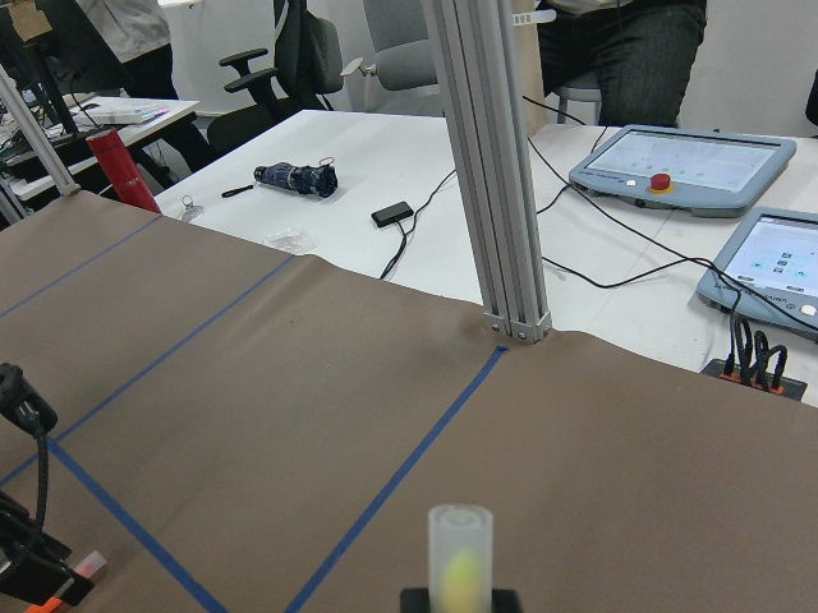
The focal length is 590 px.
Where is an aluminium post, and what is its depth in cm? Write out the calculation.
Location: (492, 166)
Edges: (458, 174), (529, 164)
Apparent size = √((529 − 458)² + (174 − 164)²) = 72 px
Actual size ≈ 6.4 cm
Depth = focal length × actual size ÷ apparent size = 590 × 6.4 ÷ 72 = 52.4 cm
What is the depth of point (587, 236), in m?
0.932
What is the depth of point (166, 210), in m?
1.418
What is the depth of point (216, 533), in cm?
53.2
